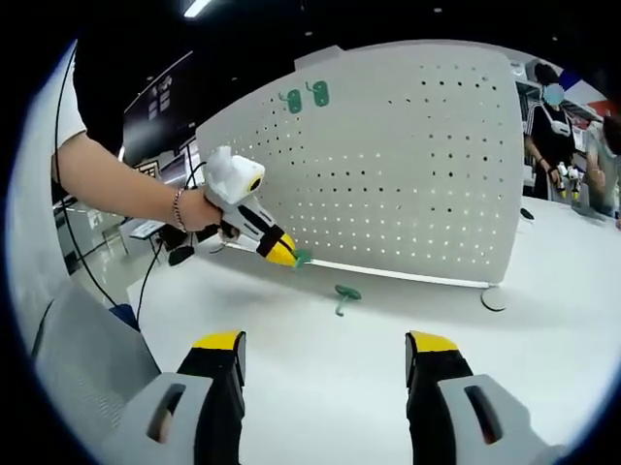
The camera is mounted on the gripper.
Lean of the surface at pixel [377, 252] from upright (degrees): 0
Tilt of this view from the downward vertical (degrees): 68
